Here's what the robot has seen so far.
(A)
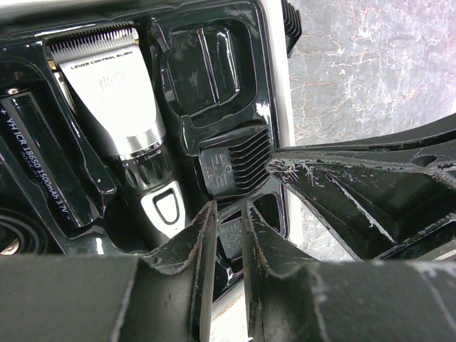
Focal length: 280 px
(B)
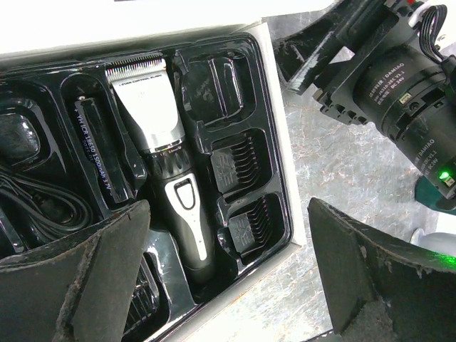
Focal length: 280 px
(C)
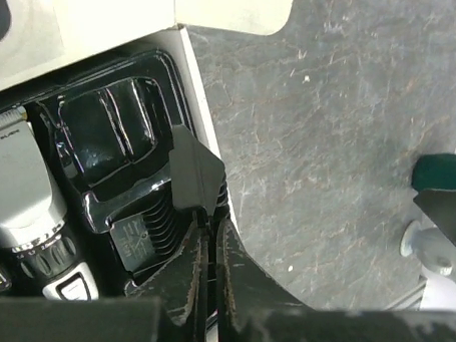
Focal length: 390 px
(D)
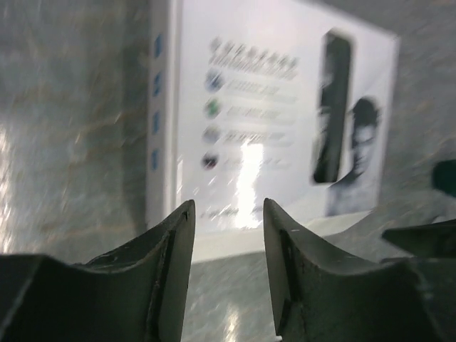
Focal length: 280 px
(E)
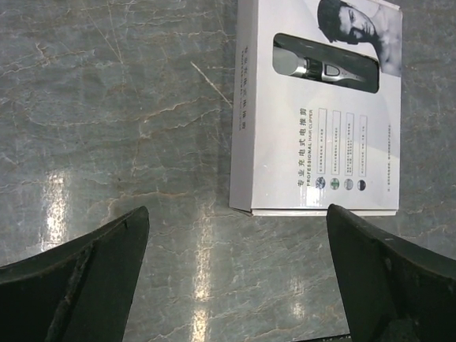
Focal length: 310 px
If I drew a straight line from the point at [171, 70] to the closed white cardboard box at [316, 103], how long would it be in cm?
The Euclidean distance from the point at [171, 70] to the closed white cardboard box at [316, 103] measures 16.6 cm.
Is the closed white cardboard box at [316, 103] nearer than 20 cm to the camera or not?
No
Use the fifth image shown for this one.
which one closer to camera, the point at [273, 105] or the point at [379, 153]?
Of the point at [273, 105] and the point at [379, 153], the one in front from the camera's view is the point at [273, 105].
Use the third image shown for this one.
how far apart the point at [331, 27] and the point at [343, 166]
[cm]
Taking depth into account, the point at [331, 27] and the point at [343, 166] are 15.9 cm apart.
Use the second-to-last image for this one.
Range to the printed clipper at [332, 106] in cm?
The scene depth at the printed clipper at [332, 106] is 27.8 cm.
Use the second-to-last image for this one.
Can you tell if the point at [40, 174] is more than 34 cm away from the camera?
No
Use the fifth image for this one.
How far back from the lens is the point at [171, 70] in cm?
Along the camera's viewing axis, the point at [171, 70] is 34.8 cm out.
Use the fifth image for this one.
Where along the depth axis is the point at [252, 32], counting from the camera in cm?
Measured from the camera, the point at [252, 32] is 32.9 cm away.
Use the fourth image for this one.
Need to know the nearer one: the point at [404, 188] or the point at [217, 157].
Between the point at [217, 157] and the point at [404, 188], the nearer to the camera turns out to be the point at [217, 157].
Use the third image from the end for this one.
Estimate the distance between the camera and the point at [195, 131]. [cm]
Seen from the camera, the point at [195, 131] lies at a depth of 21.6 cm.
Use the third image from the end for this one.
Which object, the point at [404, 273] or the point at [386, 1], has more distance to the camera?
When the point at [404, 273] and the point at [386, 1] are compared by camera distance, the farther is the point at [404, 273].
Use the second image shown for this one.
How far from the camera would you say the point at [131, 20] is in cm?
The point at [131, 20] lies at roughly 15.1 cm from the camera.
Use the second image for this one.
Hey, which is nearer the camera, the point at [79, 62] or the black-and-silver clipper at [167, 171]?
Of the black-and-silver clipper at [167, 171] and the point at [79, 62], the one nearer the lens is the point at [79, 62].
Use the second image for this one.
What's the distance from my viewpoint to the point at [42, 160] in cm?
The point at [42, 160] sits 16.6 cm from the camera.
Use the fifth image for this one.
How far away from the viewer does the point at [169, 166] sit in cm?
From where the picture was taken, the point at [169, 166] is about 34.5 cm away.
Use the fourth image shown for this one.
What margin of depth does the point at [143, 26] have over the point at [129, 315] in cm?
From the camera, the point at [143, 26] is more distant than the point at [129, 315] by 17.4 cm.
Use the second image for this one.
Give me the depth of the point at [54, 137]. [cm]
The camera sees the point at [54, 137] at a depth of 16.2 cm.
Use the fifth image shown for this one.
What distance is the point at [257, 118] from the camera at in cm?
Seen from the camera, the point at [257, 118] lies at a depth of 31.5 cm.
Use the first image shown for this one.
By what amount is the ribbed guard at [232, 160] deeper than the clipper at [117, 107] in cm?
Subtracting the depth of the clipper at [117, 107] from that of the ribbed guard at [232, 160] gives 5.3 cm.
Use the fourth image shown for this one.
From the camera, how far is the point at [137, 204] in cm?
The estimated depth of the point at [137, 204] from the camera is 25.6 cm.
